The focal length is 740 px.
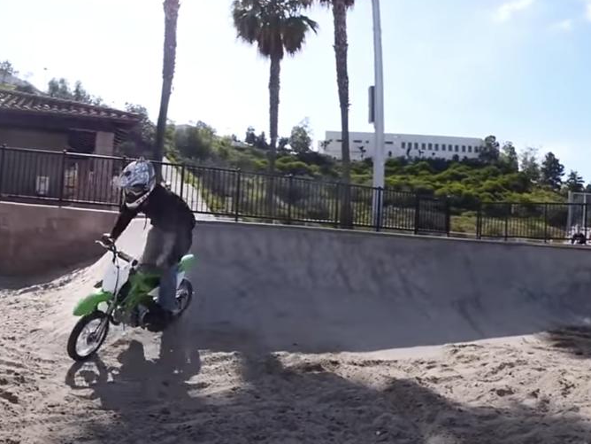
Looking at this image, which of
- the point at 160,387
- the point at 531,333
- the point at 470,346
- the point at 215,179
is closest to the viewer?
the point at 160,387

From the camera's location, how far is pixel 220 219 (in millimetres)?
14499

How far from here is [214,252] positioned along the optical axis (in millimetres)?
10430

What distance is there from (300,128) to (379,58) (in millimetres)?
48996

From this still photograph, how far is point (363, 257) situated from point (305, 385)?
4.74 meters

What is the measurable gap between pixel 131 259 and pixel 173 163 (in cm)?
602

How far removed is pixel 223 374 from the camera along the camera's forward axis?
24.4ft

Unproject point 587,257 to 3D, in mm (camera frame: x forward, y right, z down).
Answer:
(14374, 5339, 653)

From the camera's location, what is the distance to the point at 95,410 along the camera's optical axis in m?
6.02

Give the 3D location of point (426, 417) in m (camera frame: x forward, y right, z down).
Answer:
(6.14, 1.05, 1.58)

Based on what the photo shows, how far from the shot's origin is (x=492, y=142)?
7385 cm

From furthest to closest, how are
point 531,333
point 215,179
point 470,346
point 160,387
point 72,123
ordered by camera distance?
point 72,123
point 215,179
point 531,333
point 470,346
point 160,387

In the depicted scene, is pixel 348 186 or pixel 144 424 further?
pixel 348 186

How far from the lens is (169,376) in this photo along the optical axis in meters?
7.23

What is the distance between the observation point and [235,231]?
10.8m

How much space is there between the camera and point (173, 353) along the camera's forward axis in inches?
311

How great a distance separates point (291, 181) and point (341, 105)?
481 inches

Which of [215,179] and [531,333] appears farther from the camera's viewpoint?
[215,179]

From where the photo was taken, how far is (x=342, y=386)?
7140mm

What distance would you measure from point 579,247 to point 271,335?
7758 millimetres

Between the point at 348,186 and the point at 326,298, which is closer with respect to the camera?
the point at 326,298

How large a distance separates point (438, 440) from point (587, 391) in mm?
1731

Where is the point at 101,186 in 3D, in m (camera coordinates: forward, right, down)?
(13.73, -3.70, -0.68)
